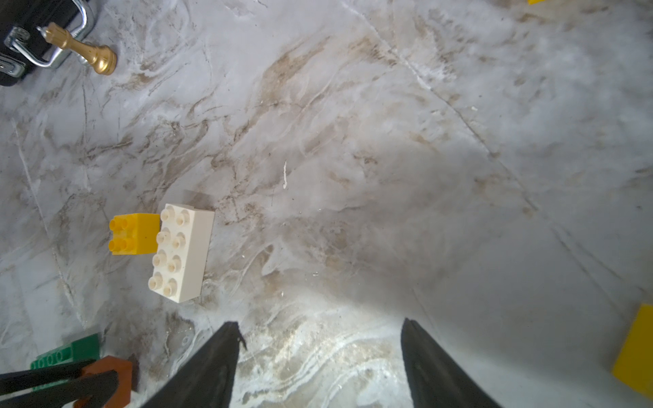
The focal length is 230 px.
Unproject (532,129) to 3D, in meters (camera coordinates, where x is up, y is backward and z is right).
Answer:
(0.034, -0.115, 0.106)

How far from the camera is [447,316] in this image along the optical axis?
0.399 feet

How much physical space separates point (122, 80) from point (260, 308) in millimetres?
266

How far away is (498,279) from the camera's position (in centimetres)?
11.5

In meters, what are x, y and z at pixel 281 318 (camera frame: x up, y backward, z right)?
(-0.074, -0.156, -0.028)

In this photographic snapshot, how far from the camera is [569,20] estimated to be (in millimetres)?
113

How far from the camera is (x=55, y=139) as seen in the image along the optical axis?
0.928ft

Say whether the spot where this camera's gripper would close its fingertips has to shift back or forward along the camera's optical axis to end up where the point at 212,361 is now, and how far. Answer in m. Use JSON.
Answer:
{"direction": "back", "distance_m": 0.023}

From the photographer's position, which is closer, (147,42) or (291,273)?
(291,273)

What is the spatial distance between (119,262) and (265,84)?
0.211 meters

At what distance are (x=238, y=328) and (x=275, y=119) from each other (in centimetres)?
14.6

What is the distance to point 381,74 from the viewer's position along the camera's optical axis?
0.473ft

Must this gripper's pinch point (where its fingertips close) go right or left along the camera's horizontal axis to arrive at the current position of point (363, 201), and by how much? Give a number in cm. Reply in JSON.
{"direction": "right", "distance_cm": 2.5}

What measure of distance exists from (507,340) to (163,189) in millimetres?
265

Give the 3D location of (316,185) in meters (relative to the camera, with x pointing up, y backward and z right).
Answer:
(0.011, -0.154, -0.004)

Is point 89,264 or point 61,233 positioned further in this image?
point 61,233

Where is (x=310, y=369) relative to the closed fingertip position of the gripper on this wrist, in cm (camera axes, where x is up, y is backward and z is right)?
(-4.9, -5.1, -0.8)

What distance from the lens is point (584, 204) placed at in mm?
106

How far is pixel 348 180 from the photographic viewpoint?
5.77 inches

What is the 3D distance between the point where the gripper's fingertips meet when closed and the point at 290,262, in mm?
66

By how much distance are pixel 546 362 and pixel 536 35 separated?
0.150 metres

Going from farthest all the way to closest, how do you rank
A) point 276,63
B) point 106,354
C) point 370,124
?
point 106,354 > point 276,63 > point 370,124

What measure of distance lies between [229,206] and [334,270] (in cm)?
9.5

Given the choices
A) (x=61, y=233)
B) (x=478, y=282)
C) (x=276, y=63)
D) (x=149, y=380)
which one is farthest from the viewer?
(x=61, y=233)

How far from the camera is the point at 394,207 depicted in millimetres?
135

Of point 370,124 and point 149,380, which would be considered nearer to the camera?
point 370,124

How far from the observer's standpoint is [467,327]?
0.388 ft
